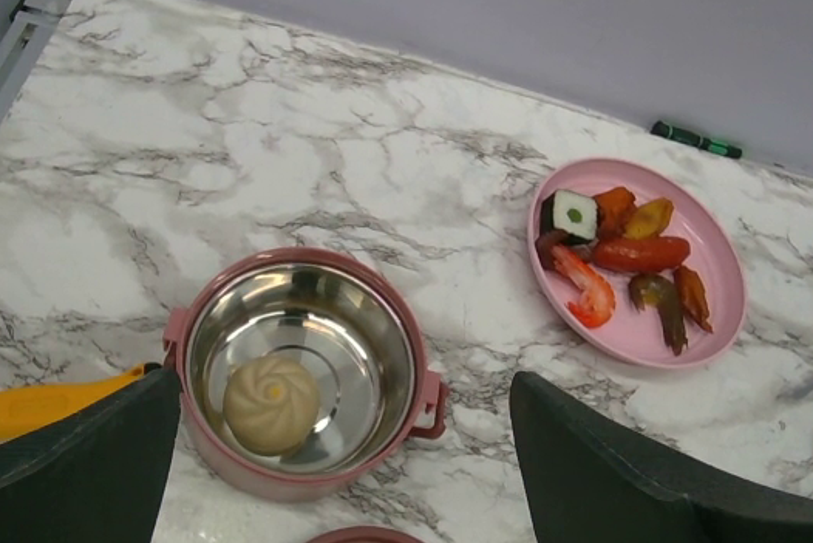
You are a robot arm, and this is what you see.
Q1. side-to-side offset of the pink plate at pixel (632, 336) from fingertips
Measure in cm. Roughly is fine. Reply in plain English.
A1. The off-center distance of the pink plate at pixel (632, 336) from the gripper centerline is 22 cm to the right.

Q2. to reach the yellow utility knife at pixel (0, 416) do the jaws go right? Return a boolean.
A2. false

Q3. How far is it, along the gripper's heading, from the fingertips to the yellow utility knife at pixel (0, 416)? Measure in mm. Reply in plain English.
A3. The yellow utility knife at pixel (0, 416) lies ahead of the gripper tips, along the gripper axis, by 92 mm.

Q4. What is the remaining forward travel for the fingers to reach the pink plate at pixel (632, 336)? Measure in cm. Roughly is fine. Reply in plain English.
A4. Ignoring sideways offset, the pink plate at pixel (632, 336) is ahead of the fingertips along the gripper's axis by 21 cm.

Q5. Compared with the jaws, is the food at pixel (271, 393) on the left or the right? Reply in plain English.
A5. Measured against the claw, the food at pixel (271, 393) lies left.

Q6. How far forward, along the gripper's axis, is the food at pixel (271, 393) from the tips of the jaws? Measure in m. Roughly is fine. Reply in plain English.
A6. The food at pixel (271, 393) lies ahead of the gripper tips, along the gripper axis, by 0.11 m.

